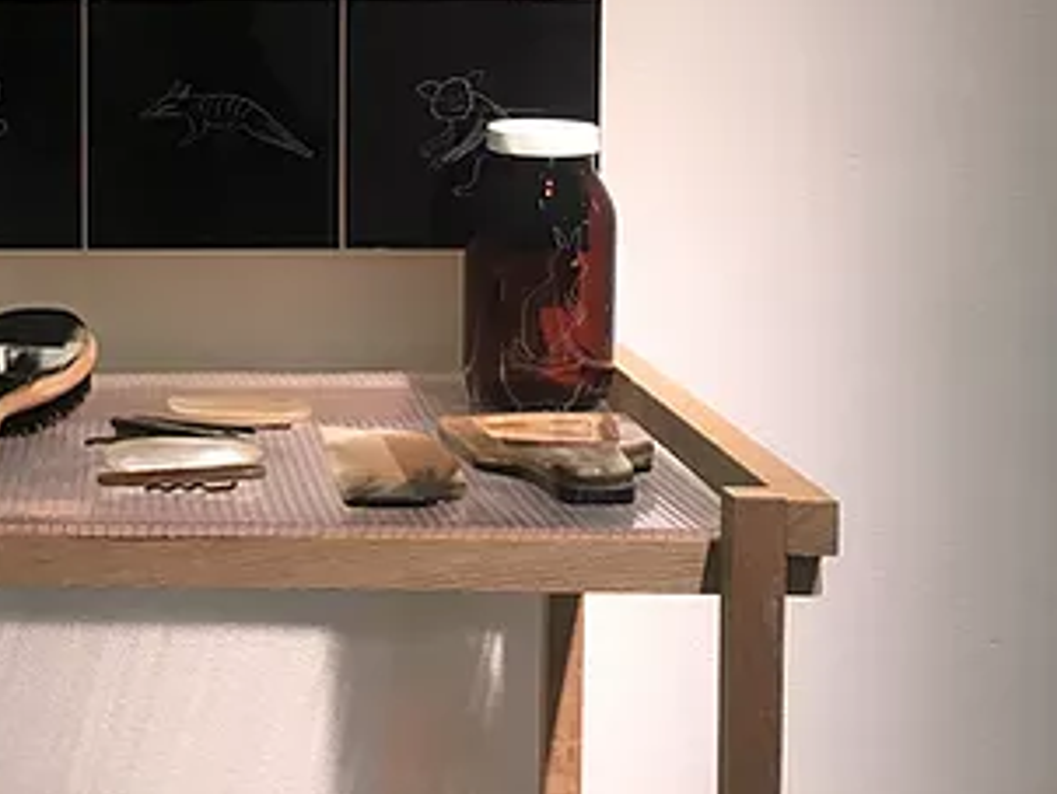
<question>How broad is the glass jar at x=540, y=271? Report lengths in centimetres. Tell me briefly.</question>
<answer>The breadth of the glass jar at x=540, y=271 is about 7.5 cm.</answer>
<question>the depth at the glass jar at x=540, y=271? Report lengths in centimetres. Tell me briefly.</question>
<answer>The distance between the lens and the glass jar at x=540, y=271 is 165.9 cm.</answer>
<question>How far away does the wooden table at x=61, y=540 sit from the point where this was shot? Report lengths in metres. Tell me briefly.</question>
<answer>The distance between the lens and the wooden table at x=61, y=540 is 1.428 m.</answer>
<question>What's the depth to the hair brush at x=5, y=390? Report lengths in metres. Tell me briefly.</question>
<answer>From where the picture was taken, the hair brush at x=5, y=390 is about 1.604 m away.</answer>
